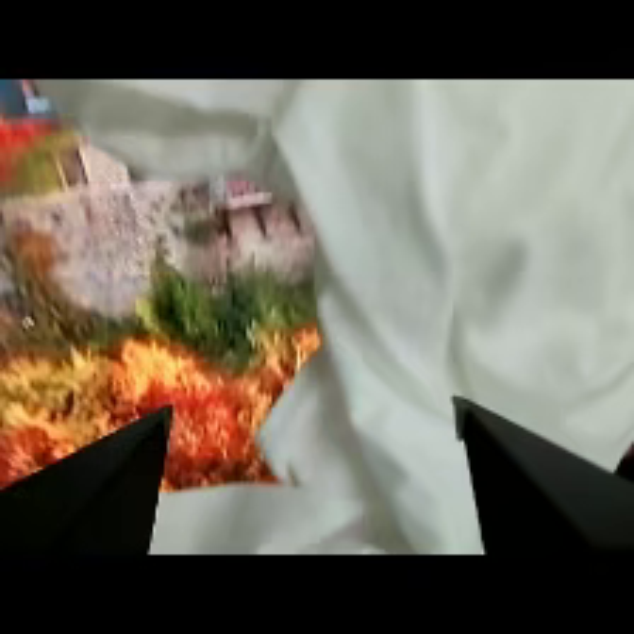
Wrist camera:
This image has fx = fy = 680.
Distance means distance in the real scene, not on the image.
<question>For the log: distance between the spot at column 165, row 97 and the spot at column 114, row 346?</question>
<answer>They're about 10.1 cm apart.</answer>
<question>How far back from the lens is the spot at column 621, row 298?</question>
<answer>Roughly 34.1 cm from the viewpoint.</answer>
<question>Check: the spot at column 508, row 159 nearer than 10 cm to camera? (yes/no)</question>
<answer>No.</answer>
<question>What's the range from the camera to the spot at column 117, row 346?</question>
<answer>It's 27.2 cm away.</answer>
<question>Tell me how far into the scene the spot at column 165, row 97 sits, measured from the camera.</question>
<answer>Roughly 27.0 cm from the viewpoint.</answer>
